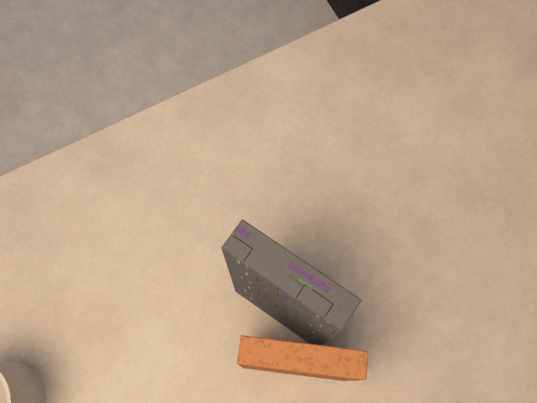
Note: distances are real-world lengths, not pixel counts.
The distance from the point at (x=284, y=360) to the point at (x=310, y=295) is 7.5 cm.
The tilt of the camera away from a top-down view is 17°.
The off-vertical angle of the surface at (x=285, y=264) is 90°.
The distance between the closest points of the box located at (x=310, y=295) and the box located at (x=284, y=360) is 0.5 cm.
